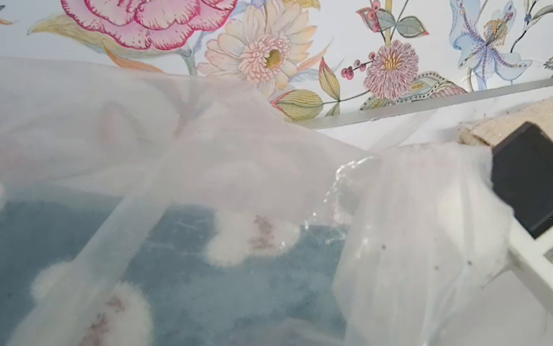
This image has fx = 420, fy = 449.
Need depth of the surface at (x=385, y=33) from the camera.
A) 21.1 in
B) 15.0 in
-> A) 21.1 in
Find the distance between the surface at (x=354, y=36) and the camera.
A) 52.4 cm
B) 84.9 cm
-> A) 52.4 cm
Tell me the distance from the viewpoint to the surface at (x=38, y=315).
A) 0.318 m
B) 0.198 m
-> B) 0.198 m
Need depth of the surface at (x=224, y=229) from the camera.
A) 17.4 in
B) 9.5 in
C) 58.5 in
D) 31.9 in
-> B) 9.5 in
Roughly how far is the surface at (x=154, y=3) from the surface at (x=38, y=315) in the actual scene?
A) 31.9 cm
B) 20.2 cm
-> A) 31.9 cm
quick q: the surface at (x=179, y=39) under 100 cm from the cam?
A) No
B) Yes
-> B) Yes
